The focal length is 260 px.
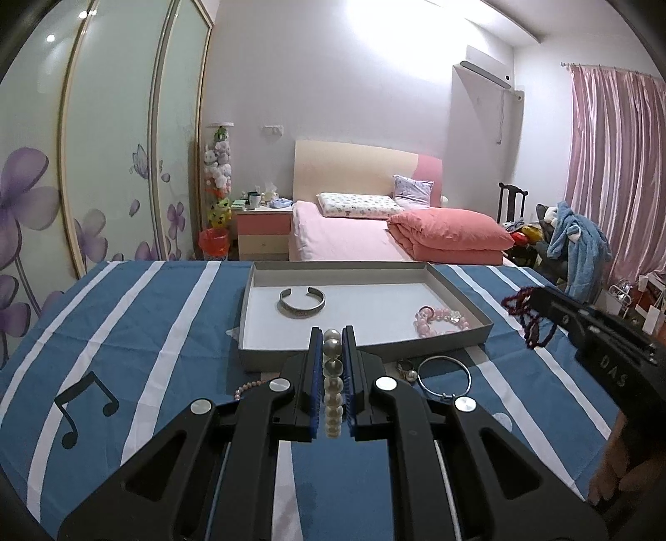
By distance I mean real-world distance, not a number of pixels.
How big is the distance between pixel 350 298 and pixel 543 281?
0.577m

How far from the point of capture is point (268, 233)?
2.010 m

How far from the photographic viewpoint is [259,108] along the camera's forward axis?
1843 millimetres

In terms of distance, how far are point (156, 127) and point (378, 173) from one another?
1861 mm

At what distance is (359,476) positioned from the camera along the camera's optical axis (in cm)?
15.5

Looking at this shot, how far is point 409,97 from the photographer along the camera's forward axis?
2006 millimetres

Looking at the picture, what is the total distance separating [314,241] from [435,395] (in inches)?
49.39

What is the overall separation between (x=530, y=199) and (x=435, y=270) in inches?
113.10

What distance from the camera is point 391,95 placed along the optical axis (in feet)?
6.493

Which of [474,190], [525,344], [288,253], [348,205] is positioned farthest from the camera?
[474,190]

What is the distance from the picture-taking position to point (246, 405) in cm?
6.5

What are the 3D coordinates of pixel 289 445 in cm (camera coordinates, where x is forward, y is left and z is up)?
(17.8, 3.6, -14.7)

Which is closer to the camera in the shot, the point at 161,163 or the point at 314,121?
the point at 161,163

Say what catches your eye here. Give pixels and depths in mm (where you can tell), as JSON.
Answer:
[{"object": "silver cuff", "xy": [301, 300], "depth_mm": 381}, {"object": "thin silver bangle", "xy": [443, 377]}, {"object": "grey tray", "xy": [457, 291], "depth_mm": 383}, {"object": "pink bead bracelet", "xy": [441, 315]}, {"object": "pearl bracelet", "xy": [333, 386]}]

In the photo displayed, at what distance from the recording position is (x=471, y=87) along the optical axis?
200.7 cm

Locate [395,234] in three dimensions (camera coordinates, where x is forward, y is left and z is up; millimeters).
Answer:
(1622, -408, 232)

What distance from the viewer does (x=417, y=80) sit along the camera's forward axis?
1929 mm

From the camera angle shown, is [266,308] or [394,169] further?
[394,169]
